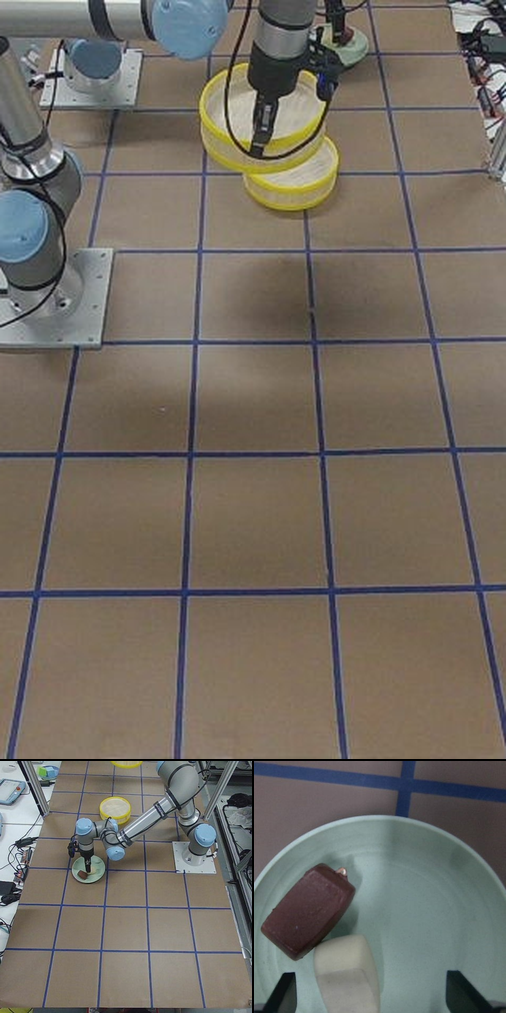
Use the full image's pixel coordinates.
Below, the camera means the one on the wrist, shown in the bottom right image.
Prompt: In the photo, does the reddish-brown bun @ (309,912) appear to the left of the hand?
Response: Yep

Prompt: To reach the pale green plate @ (428,882), how far do I go left or right, up or down, forward or back in centimeters? No need to be exact.
Response: 5 centimeters right, 6 centimeters up and 3 centimeters forward, relative to the hand.

Prompt: The creamy-white bun @ (346,973), left of the hand or right of it?
Response: Confirmed: left.

Prompt: Teleop check: in the wrist view, should I jog up or down to line up with the creamy-white bun @ (346,973), and how far in centimeters? No need to be exact.
Response: Move 1 centimeter up.

